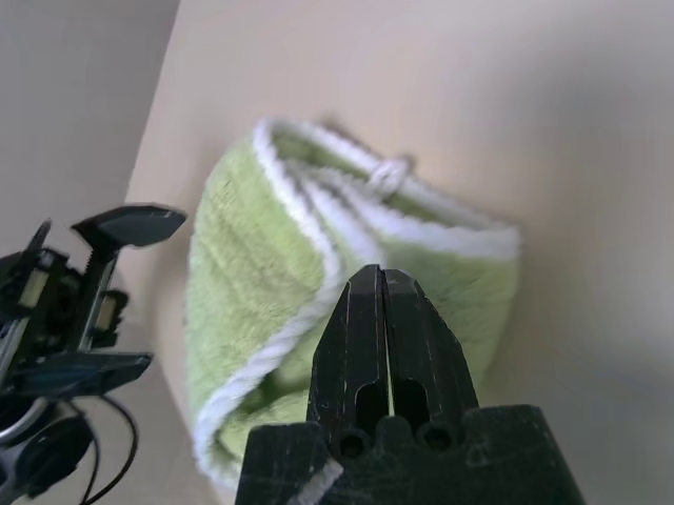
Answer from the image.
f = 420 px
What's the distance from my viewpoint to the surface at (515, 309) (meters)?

0.151

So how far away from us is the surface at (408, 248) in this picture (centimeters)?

14.2

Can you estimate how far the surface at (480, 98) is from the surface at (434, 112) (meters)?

0.025

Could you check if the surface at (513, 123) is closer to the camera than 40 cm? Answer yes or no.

yes

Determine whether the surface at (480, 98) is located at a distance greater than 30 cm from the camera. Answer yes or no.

no

